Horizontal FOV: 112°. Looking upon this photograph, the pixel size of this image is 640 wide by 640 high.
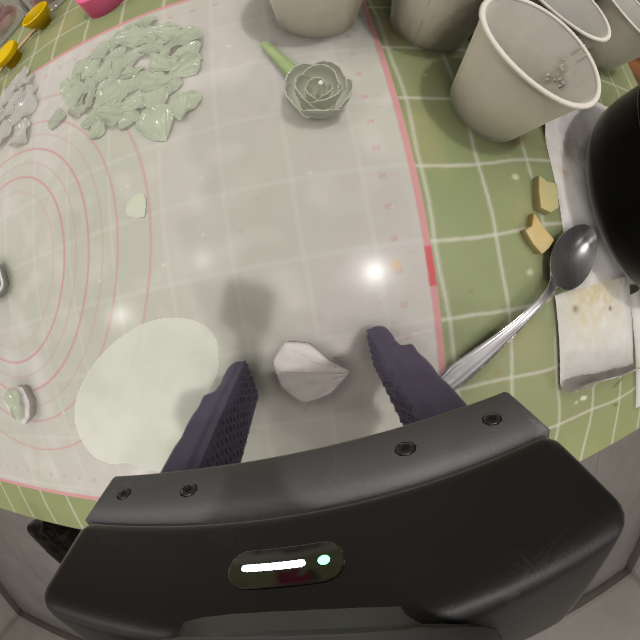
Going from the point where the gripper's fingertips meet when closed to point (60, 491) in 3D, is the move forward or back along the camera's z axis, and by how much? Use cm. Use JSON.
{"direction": "forward", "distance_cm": 2.1}

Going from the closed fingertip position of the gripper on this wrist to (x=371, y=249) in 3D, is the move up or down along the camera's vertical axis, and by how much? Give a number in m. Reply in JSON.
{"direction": "up", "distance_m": 0.066}

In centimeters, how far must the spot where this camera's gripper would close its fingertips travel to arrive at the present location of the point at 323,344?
1.6

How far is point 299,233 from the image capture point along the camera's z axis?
0.614ft

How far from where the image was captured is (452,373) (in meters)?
0.192

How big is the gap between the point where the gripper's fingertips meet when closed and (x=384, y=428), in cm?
6.6

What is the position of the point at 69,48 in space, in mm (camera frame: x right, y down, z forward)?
(-240, -261, 168)

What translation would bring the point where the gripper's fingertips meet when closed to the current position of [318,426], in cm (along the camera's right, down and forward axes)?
(0.4, 4.2, 1.4)

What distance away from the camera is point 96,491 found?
0.670 feet

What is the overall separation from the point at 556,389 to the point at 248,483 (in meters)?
0.236

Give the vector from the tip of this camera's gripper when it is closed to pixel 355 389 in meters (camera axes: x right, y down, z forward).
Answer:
(0.027, 0.017, 0.012)

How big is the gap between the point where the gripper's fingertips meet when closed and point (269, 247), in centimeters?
7.2

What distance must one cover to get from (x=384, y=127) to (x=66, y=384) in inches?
11.51

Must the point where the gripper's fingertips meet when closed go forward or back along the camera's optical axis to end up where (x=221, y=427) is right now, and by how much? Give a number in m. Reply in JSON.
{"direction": "back", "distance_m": 0.064}

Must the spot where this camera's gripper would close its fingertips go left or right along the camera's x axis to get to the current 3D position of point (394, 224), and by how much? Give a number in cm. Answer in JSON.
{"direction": "right", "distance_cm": 5.0}

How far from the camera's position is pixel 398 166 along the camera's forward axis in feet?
0.601

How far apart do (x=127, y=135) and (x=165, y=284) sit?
0.383 feet

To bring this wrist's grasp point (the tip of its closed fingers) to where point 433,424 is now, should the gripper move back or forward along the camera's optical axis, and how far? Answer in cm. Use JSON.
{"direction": "back", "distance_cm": 11.5}

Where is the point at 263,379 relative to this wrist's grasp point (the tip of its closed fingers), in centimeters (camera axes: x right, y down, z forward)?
(-2.9, 1.1, 1.1)

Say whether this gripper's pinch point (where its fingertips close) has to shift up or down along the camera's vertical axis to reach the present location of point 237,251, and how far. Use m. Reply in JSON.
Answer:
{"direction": "up", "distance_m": 0.066}
